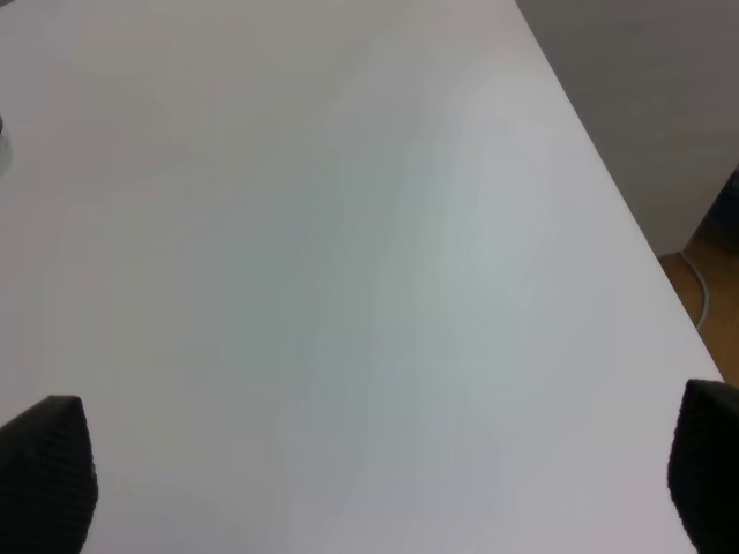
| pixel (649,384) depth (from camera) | 386 mm |
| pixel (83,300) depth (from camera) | 403 mm |
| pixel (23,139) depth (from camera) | 487 mm |
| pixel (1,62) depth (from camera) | 534 mm |
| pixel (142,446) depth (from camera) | 350 mm |
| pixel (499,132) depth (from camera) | 515 mm |
